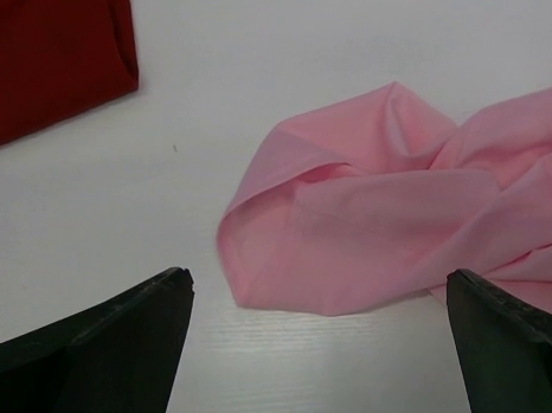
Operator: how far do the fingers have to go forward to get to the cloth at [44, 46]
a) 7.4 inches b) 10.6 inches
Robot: b
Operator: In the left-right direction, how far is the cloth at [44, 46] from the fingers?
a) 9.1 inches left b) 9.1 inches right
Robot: a
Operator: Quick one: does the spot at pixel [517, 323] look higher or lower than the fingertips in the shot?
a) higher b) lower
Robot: b
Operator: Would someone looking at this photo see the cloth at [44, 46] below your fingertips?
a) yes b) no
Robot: b
